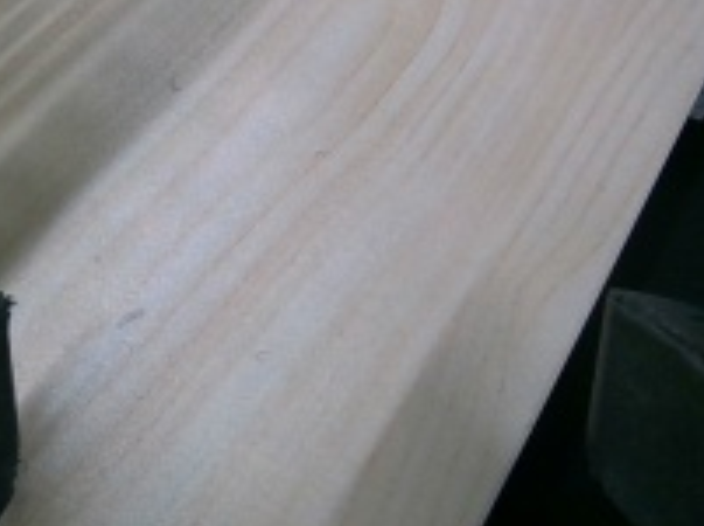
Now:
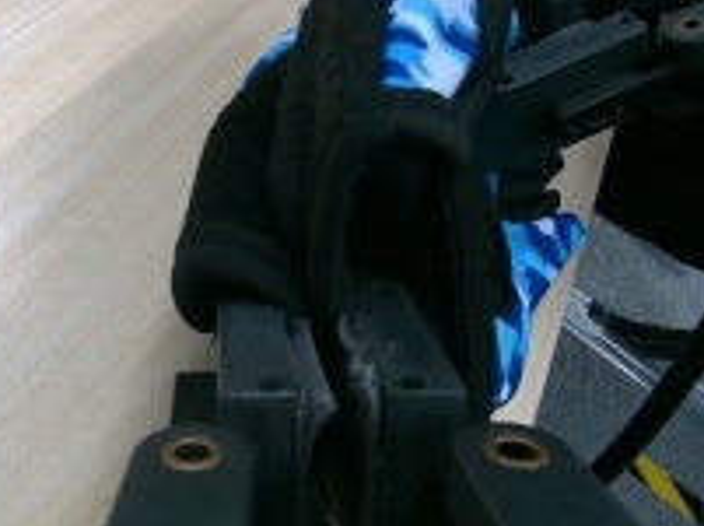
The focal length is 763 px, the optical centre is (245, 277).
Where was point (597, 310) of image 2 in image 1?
out of view
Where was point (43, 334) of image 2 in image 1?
out of view
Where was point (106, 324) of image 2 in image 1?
out of view
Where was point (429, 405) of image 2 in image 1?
on the gripper
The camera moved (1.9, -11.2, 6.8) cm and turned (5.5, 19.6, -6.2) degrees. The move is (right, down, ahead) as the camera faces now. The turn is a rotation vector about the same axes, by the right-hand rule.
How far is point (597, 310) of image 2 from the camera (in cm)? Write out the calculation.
Same point in image 1: out of view, so can't triangulate
Estimated depth ≈ 150.4 cm
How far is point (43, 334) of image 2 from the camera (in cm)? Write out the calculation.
Same point in image 1: out of view, so can't triangulate
Estimated depth ≈ 13.2 cm
